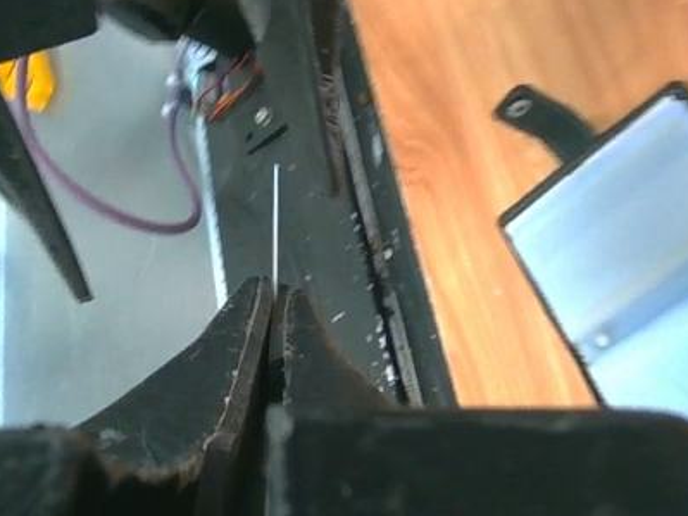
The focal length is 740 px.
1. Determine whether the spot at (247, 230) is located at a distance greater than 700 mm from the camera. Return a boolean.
False
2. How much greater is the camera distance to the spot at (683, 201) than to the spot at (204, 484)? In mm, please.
By about 249 mm.
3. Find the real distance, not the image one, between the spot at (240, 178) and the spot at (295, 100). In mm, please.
Around 299 mm.
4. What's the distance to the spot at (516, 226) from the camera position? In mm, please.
About 358 mm.
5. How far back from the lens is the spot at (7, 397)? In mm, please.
It's about 711 mm away.
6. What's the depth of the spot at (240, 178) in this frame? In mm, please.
Roughly 518 mm from the viewpoint.
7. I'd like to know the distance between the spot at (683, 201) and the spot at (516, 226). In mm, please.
Just about 77 mm.
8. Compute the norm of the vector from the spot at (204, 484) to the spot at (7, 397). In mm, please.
I'd say 735 mm.
